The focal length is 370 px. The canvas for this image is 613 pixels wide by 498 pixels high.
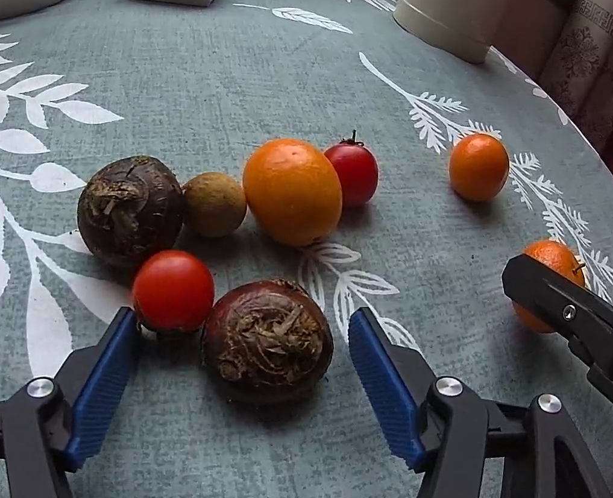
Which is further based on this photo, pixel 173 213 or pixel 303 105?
pixel 303 105

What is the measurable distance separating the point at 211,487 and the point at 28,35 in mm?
322

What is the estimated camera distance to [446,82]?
0.286 metres

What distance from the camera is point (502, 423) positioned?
75 millimetres

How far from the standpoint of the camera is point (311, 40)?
26.1 cm

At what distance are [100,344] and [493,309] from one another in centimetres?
16.4

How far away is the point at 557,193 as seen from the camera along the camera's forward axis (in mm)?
241

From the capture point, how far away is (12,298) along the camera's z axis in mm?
104

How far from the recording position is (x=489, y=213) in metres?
0.201

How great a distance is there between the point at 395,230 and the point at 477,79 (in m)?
0.257

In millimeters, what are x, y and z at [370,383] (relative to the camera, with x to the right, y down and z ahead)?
(20, 39, 103)

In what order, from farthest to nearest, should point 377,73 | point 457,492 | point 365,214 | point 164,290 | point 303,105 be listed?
1. point 377,73
2. point 303,105
3. point 365,214
4. point 164,290
5. point 457,492

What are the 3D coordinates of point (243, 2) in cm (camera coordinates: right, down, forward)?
(-5.2, -23.8, 29.8)

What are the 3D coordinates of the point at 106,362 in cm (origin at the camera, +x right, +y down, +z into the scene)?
(-4.9, 3.0, 8.1)

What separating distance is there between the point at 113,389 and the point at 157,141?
12.5cm

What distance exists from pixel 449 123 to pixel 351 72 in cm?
8.1

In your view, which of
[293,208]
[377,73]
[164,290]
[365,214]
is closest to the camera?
[164,290]

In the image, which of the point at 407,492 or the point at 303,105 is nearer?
the point at 407,492

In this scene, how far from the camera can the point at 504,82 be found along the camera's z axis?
1.134 feet

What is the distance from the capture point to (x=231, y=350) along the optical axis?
102 millimetres

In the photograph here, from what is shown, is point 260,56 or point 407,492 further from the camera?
point 260,56

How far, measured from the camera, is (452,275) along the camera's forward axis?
16.6 cm

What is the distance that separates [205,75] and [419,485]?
237 mm
